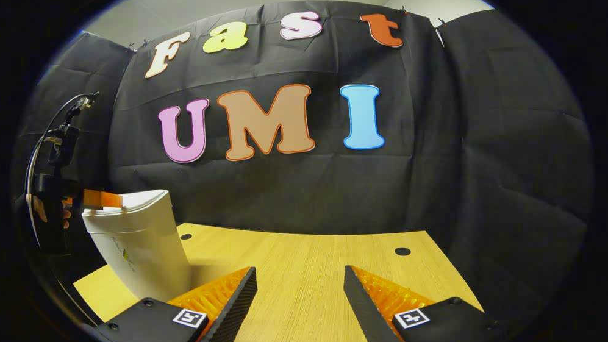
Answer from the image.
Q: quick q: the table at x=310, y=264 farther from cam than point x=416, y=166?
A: No
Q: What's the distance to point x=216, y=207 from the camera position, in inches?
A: Approx. 31.1 in
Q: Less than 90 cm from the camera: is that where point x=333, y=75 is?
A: Yes
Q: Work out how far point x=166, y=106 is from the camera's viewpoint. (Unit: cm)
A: Approx. 72.3 cm
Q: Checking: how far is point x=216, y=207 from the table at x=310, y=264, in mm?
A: Approx. 505 mm
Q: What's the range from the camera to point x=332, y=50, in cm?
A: Approx. 66.6 cm
